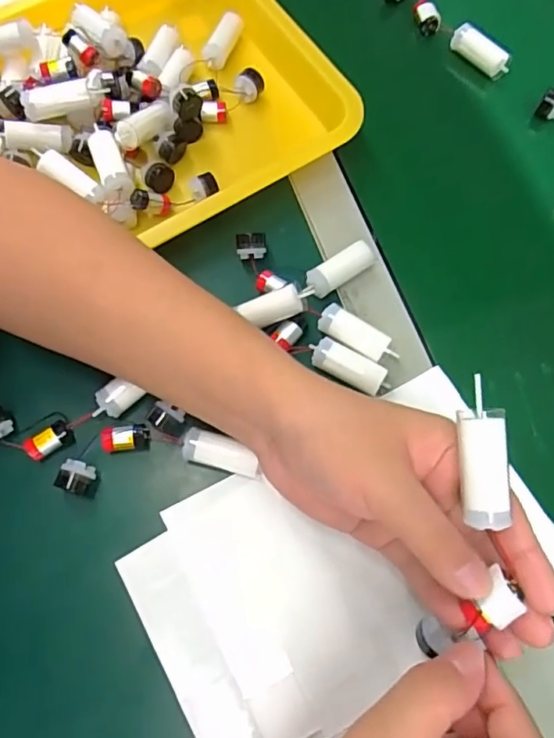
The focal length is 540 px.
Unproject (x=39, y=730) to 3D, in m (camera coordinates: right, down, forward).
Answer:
(-0.135, 0.204, 0.311)

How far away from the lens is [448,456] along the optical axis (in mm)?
263

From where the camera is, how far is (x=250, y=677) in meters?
0.313

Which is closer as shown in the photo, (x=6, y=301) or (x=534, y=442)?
(x=6, y=301)

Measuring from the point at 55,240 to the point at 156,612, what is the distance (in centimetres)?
21.8

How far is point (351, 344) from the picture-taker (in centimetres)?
36.1

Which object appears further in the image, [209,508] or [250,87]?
[250,87]

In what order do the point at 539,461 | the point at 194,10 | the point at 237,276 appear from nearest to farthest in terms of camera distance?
the point at 539,461
the point at 237,276
the point at 194,10

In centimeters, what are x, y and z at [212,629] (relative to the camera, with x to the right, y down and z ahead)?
(-3.8, 15.3, 32.2)

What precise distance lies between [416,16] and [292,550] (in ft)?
1.553

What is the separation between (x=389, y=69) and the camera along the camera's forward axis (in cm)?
52.5

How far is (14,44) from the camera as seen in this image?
0.416 meters

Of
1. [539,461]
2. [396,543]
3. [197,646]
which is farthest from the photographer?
[539,461]

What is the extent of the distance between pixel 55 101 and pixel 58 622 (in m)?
0.369

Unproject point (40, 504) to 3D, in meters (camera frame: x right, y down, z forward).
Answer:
(-0.149, 0.085, 0.342)

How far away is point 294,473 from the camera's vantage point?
269 millimetres

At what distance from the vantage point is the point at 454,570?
239 mm

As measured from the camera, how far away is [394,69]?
52.3 centimetres

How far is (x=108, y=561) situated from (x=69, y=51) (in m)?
0.395

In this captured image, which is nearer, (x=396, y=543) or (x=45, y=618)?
(x=396, y=543)

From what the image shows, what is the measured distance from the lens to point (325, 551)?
0.336 metres

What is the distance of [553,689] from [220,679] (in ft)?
0.660
